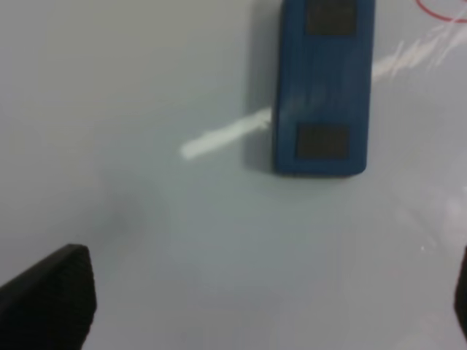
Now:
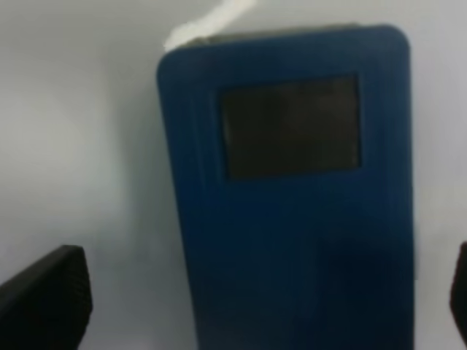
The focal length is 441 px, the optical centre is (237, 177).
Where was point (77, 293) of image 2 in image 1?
on the gripper
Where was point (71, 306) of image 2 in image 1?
on the gripper
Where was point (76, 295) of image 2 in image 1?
on the gripper
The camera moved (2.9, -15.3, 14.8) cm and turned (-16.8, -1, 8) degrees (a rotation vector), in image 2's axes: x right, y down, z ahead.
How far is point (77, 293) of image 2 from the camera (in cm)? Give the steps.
Same point in image 1: it moves with the camera, so can't triangulate
Estimated depth ~ 11.8 cm
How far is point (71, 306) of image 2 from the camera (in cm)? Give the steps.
Same point in image 1: it moves with the camera, so can't triangulate
Estimated depth ~ 11.4 cm
